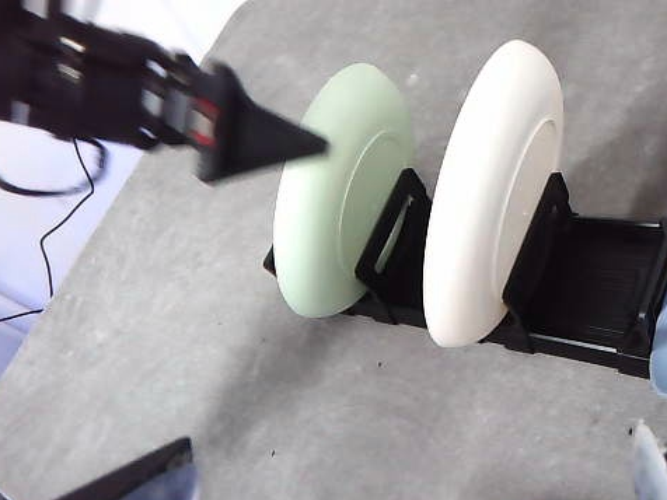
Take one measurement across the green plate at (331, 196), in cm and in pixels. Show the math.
Actual span ≈ 18.6 cm
Edge pixels: (296, 311), (381, 72)
Apparent span = √((381 − 296)² + (311 − 72)²) = 254 px
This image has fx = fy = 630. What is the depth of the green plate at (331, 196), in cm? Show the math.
Depth = focal length × actual span ÷ apparent span = 630 × 18.6 ÷ 254 = 46.1 cm
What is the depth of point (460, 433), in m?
0.47
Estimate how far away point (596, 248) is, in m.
0.49
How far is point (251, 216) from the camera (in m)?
0.73
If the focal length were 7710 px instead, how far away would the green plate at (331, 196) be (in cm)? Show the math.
Depth = focal length × actual span ÷ apparent span = 7710 × 18.6 ÷ 254 = 564.6 cm
